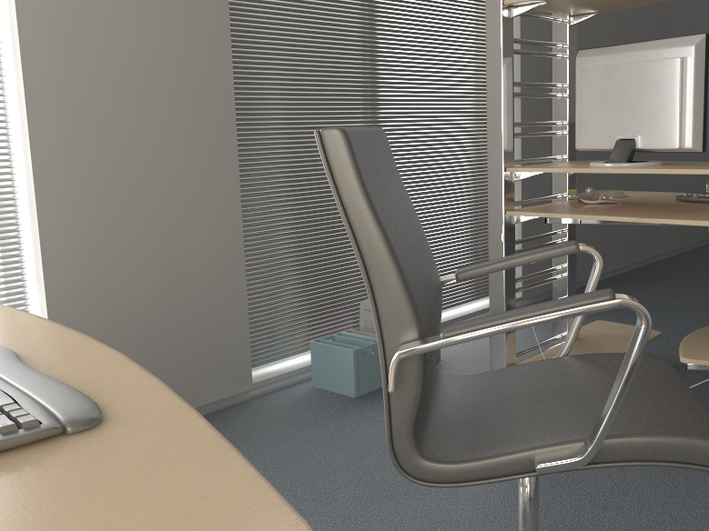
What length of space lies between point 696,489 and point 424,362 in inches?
53.7

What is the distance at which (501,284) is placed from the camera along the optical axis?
2988 mm

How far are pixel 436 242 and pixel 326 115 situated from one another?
1.00 metres

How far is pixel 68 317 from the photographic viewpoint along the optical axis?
8.79 ft

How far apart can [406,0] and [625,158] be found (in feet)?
5.22

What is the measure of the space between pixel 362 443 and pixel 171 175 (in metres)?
1.16

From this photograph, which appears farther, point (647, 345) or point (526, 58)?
point (526, 58)

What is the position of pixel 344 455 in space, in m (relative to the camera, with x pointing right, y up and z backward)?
(-0.03, -0.62, -2.63)

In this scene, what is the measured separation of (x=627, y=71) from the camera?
272 centimetres

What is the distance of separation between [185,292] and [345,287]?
2.99 ft

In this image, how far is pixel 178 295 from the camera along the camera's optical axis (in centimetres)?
298

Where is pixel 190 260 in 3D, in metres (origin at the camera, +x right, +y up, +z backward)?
(-0.60, 0.02, -3.00)

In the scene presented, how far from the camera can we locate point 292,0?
333 cm

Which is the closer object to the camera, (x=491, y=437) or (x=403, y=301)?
(x=403, y=301)

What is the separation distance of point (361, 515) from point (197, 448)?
1.50 m

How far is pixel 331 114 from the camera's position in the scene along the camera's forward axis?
3541mm

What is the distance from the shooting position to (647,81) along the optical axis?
8.72 ft

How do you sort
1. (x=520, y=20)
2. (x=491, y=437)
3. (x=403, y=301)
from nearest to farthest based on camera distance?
(x=403, y=301)
(x=491, y=437)
(x=520, y=20)

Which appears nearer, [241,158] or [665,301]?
[241,158]

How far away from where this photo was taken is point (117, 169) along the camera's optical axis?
2.76 metres

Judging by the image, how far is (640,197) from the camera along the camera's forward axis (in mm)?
3233

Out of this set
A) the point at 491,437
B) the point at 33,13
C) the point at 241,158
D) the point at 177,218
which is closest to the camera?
the point at 491,437

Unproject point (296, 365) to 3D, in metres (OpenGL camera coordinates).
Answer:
(-0.25, -0.43, -3.49)
